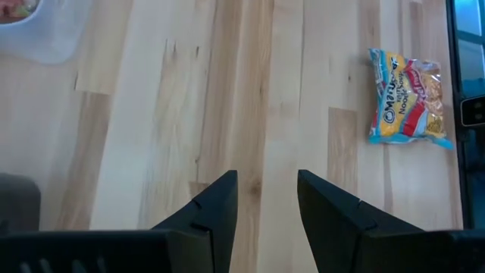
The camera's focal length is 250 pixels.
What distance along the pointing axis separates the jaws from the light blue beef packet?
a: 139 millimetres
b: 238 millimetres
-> b
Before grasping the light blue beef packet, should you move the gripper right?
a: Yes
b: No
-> a
